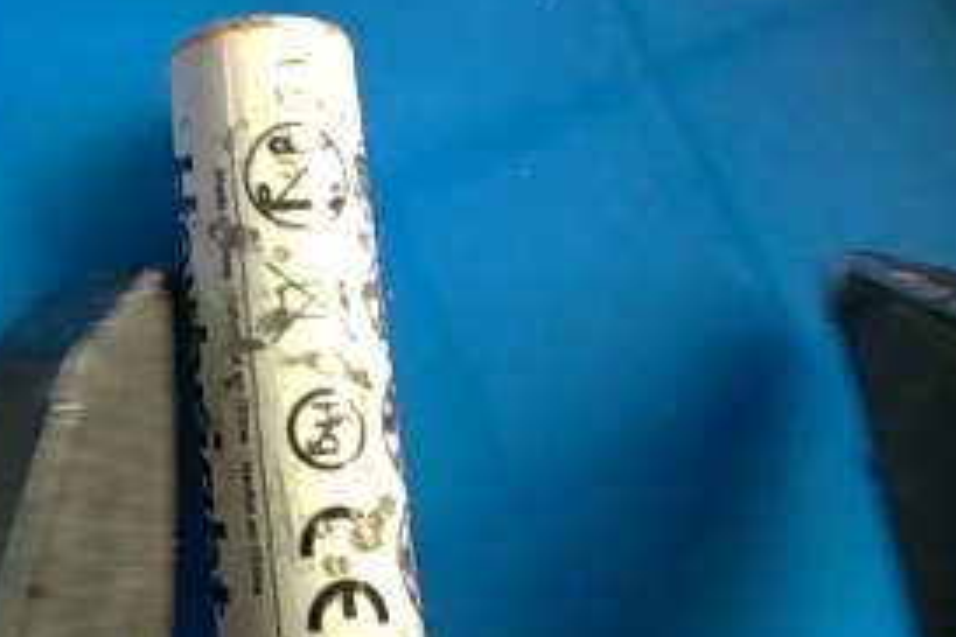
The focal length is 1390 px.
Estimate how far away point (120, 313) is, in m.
0.091
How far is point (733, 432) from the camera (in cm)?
11.0
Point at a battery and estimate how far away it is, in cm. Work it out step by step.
Pixel: (295, 365)
Endpoints: (197, 375), (389, 358)
Apparent size = sqrt((389 - 197)**2 + (375 - 358)**2) = 193 px
Actual size ~ 1.4 cm
Distance from the camera = focal length * actual size / apparent size = 1390 * 1.4 / 193 = 10.1 cm
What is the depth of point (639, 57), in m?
0.118
